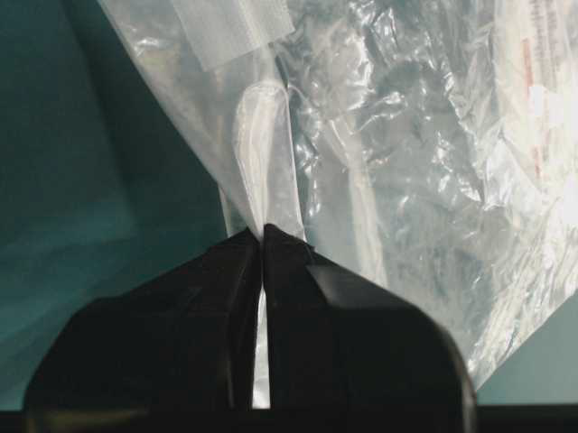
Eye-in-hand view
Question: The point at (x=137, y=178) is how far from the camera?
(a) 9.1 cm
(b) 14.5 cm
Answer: (b) 14.5 cm

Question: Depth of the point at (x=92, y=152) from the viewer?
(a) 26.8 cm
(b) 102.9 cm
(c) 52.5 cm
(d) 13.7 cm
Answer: (d) 13.7 cm

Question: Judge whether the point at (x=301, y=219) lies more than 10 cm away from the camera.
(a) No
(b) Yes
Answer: (b) Yes

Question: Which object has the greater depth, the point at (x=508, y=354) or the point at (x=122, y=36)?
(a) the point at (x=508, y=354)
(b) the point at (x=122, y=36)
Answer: (a) the point at (x=508, y=354)

